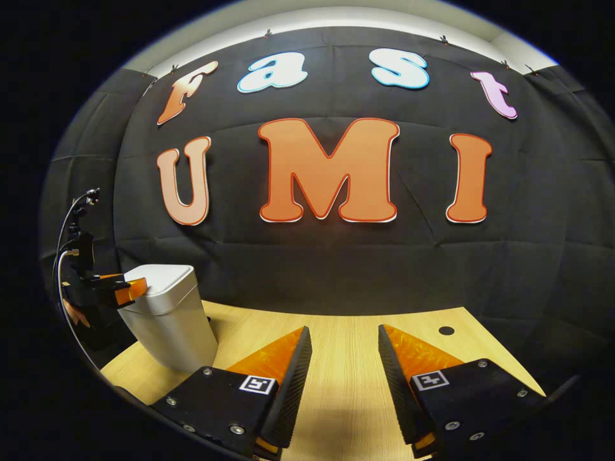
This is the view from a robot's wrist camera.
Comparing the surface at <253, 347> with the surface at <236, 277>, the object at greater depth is the surface at <236, 277>.
